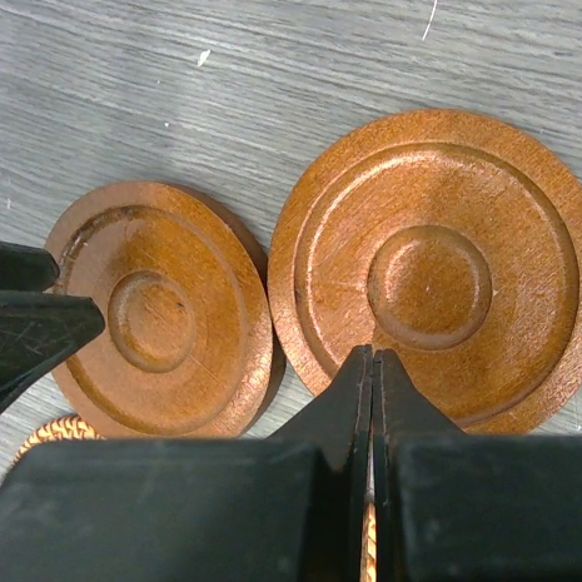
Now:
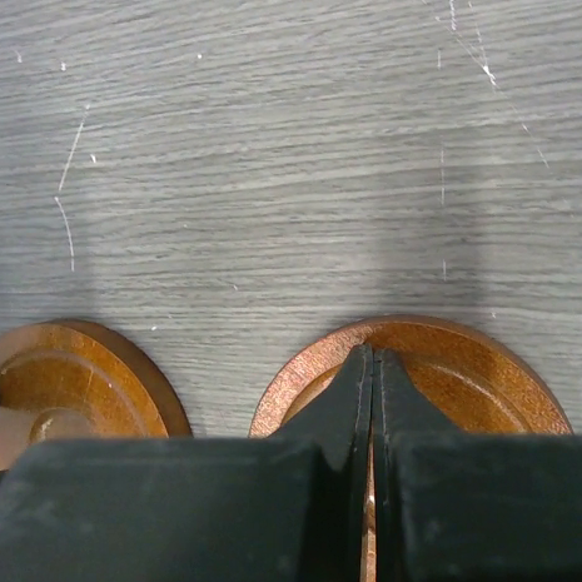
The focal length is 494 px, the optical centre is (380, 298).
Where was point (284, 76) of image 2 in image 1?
out of view
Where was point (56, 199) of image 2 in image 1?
out of view
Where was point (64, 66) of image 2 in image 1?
out of view
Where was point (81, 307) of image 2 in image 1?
[417, 88]
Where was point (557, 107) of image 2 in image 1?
out of view
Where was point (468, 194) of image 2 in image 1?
out of view
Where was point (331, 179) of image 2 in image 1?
out of view
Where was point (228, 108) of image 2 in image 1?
out of view
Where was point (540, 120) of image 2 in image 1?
out of view
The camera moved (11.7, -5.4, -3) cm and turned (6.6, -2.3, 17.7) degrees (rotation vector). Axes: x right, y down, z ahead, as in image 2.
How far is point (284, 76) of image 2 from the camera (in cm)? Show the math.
Match in image 1: out of view, so can't triangulate
Depth ≈ 15.8 cm
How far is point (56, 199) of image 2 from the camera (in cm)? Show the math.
Match in image 1: out of view, so can't triangulate
Depth ≈ 18.8 cm
